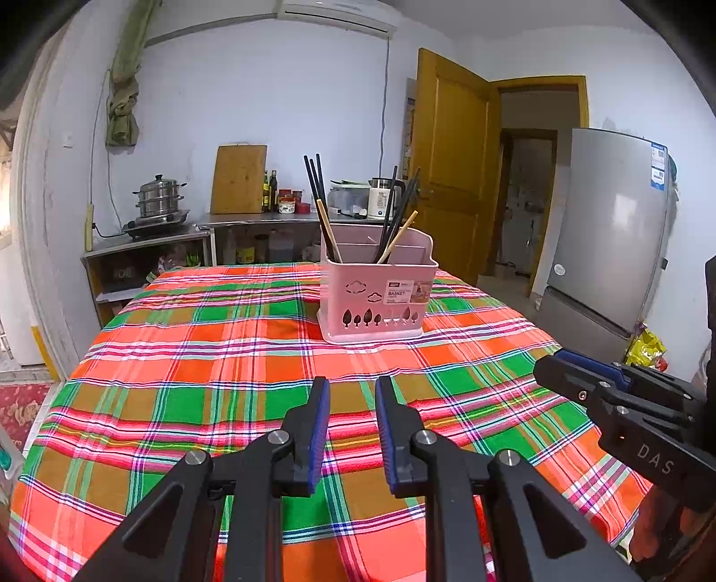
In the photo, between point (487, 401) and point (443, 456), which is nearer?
point (443, 456)

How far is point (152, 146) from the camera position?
1113 millimetres

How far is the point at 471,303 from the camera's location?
1.646ft

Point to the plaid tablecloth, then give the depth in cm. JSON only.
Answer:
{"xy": [215, 358], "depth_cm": 30.0}

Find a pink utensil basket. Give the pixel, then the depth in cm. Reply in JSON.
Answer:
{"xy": [376, 291], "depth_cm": 34.6}

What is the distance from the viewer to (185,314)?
37.8 cm

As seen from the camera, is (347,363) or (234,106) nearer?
(347,363)

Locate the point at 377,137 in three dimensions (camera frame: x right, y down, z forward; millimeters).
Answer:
(157, -1252, 1675)

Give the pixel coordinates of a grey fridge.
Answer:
[608,233]

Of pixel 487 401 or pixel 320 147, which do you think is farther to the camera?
pixel 320 147

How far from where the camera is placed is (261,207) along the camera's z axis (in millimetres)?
1531

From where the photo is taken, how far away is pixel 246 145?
136.4cm

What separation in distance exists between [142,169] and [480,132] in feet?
7.67

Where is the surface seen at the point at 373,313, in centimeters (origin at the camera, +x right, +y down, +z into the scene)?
(2.5, 0.1, 36.3)

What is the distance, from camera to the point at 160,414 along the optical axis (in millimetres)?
209

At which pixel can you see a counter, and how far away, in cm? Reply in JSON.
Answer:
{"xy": [251, 220], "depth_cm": 126.8}

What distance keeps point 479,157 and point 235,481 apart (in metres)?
2.21

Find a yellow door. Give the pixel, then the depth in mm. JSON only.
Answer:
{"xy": [452, 165], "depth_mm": 1602}

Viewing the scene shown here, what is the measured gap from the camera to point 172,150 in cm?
119.4

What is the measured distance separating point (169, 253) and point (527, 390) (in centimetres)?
149.6

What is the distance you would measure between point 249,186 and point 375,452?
65.74 inches

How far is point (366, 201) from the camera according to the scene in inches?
63.95
